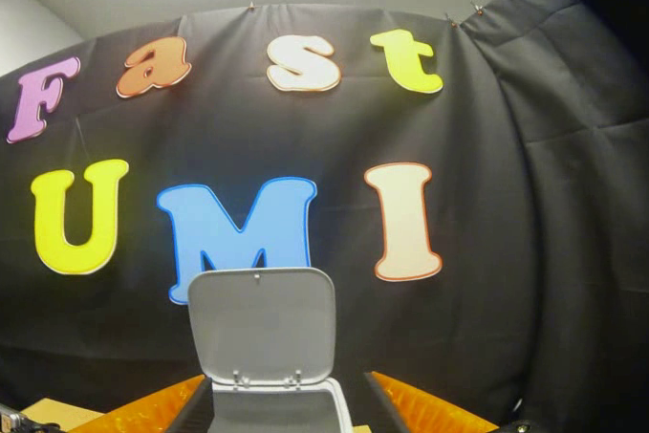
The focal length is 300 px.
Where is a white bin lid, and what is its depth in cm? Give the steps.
Pixel: (262, 309)
Edge pixels: (191, 326), (335, 326)
Apparent size = 335 - 191 = 144 px
Actual size: about 19.0 cm
Distance = focal length * actual size / apparent size = 300 * 19.0 / 144 = 39.6 cm
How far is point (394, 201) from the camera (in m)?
0.660
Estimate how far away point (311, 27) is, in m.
0.627
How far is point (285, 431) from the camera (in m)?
0.407
